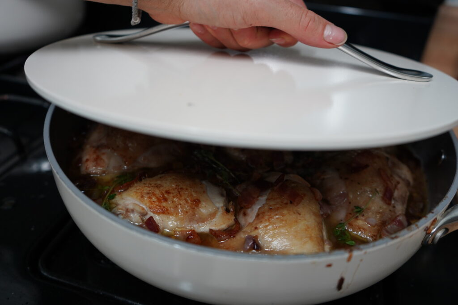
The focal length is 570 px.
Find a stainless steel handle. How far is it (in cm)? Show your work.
Pixel: (342, 48)
Opposite edges: (95, 35), (432, 76)
Apparent size = √((432 - 95)² + (76 - 35)²) = 339 px
Physical size ≈ 25.4 cm
Distance from the camera = focal length · physical size / apparent size = 570 · 25.4 / 339 = 42.7 cm
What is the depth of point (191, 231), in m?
0.405
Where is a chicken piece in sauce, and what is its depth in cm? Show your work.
Pixel: (175, 204)
Opposite edges: (111, 200), (233, 209)
Apparent size = √((233 - 111)² + (209 - 200)²) = 122 px
Physical size ≈ 8.8 cm
Distance from the camera = focal length · physical size / apparent size = 570 · 8.8 / 122 = 41.1 cm
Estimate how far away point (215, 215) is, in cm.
41.0
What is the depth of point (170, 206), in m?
0.407
